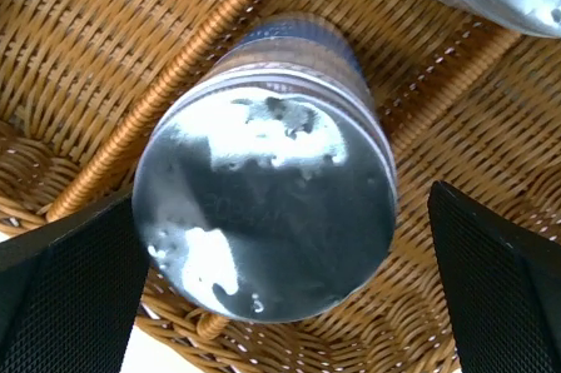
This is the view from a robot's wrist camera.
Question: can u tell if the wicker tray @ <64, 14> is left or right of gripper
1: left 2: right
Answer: 1

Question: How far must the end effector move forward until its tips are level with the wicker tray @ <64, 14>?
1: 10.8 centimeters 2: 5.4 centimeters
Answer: 1

